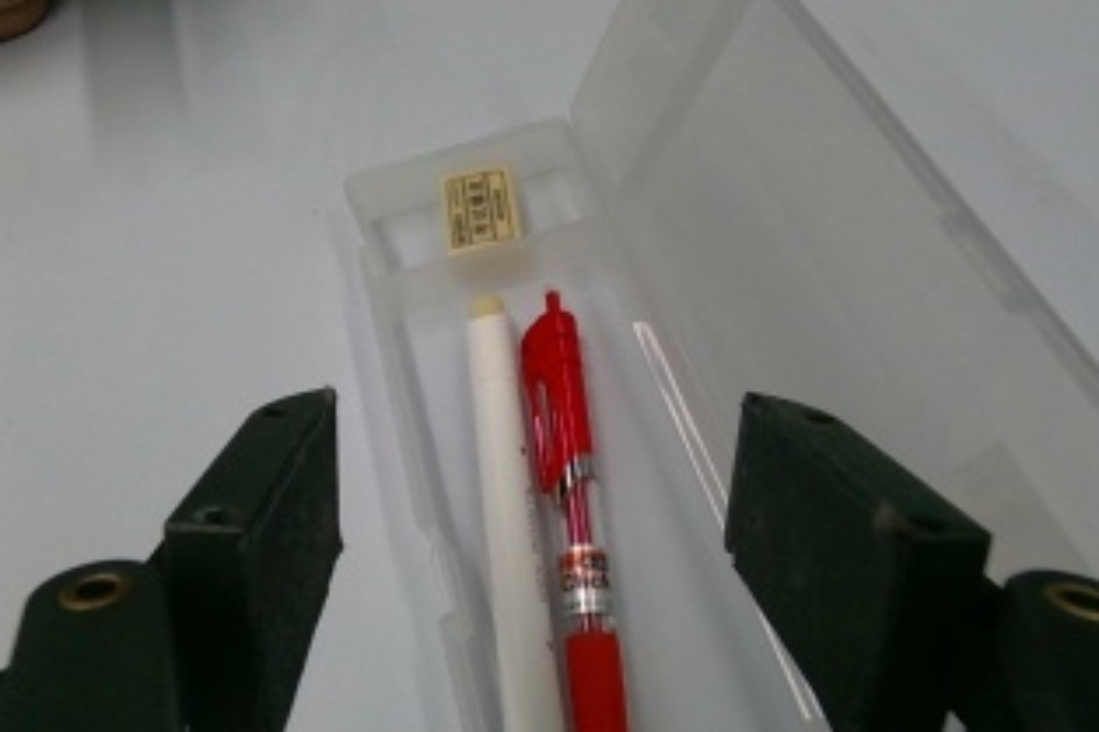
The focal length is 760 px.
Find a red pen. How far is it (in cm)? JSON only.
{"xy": [551, 373], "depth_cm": 19.7}
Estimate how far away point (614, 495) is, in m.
0.19
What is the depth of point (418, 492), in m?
0.20
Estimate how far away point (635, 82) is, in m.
0.20
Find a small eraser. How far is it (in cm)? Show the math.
Pixel: (481, 204)
Opposite edges: (446, 214), (515, 202)
Apparent size = √((515 − 446)² + (214 − 202)²) = 70 px
True size ≈ 2.1 cm
Distance from the camera = focal length × true size ÷ apparent size = 760 × 2.1 ÷ 70 = 22.8 cm
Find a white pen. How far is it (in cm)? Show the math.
Pixel: (519, 548)
Opposite edges: (488, 556), (543, 550)
Apparent size = √((543 − 488)² + (556 − 550)²) = 55 px
True size ≈ 1.3 cm
Distance from the camera = focal length × true size ÷ apparent size = 760 × 1.3 ÷ 55 = 18.0 cm
